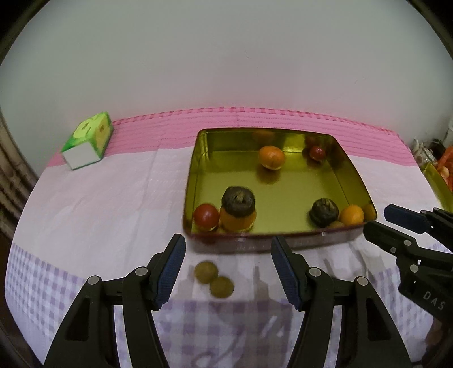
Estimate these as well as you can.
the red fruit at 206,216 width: 2.9 cm
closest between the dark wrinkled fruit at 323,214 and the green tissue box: the dark wrinkled fruit
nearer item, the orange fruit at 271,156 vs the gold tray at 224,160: the orange fruit
